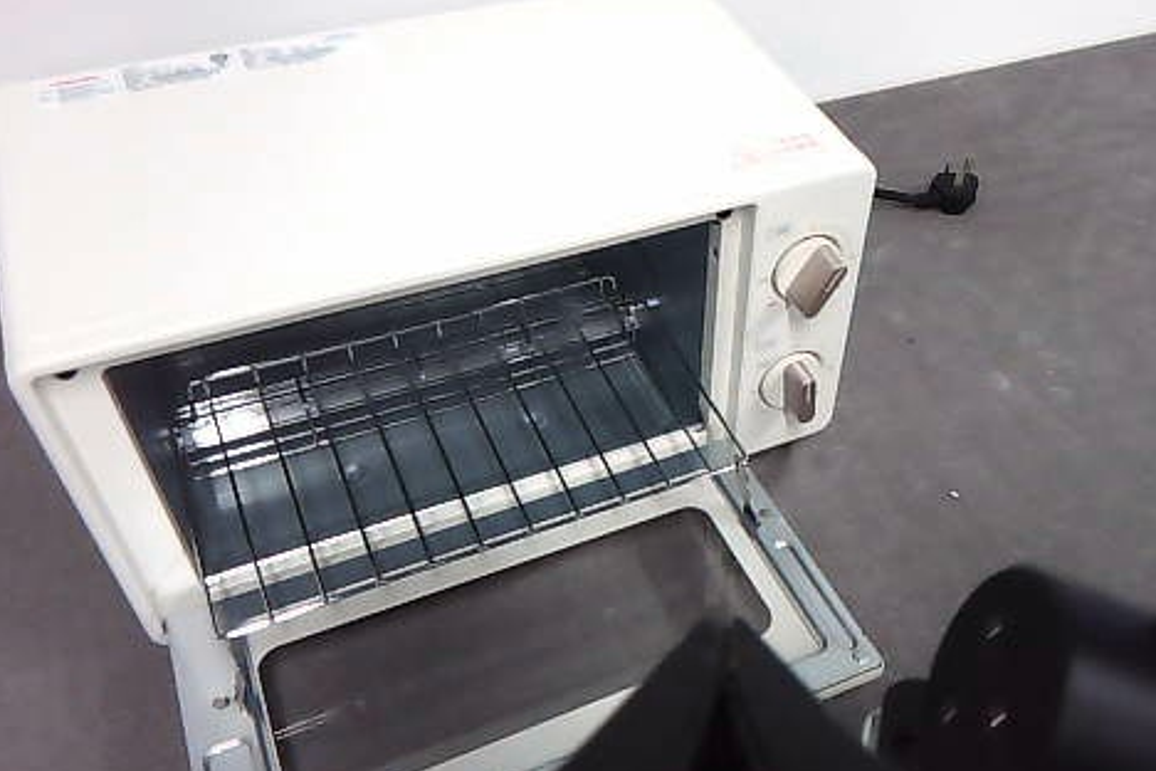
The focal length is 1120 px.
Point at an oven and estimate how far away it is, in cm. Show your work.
Pixel: (403, 132)
Opposite edges: (69, 497), (840, 378)
Apparent span = √((840 − 69)² + (497 − 378)²) = 780 px
True span ≈ 36.4 cm
Distance from the camera = focal length × true span ÷ apparent span = 1120 × 36.4 ÷ 780 = 52.3 cm
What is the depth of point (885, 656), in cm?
57.3
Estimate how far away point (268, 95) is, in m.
0.527
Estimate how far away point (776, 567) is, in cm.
55.5
